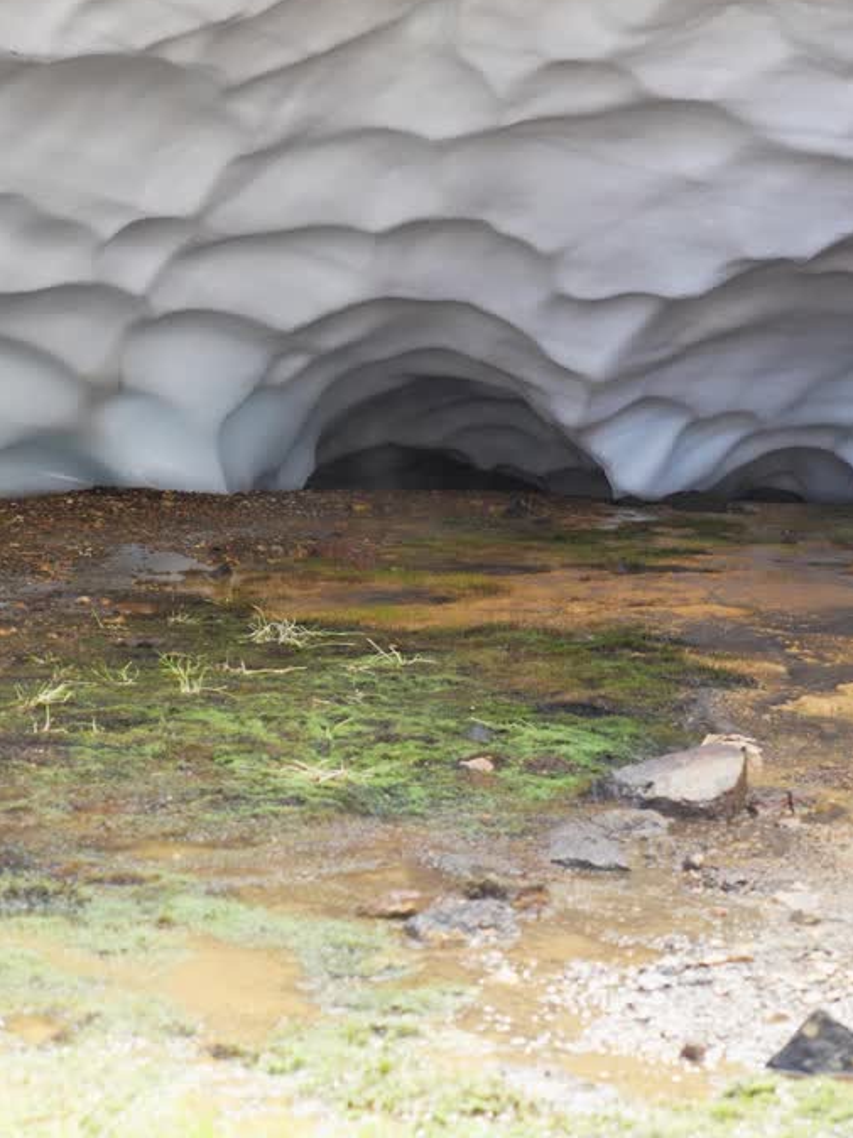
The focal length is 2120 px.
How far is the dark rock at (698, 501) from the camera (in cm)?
810.9
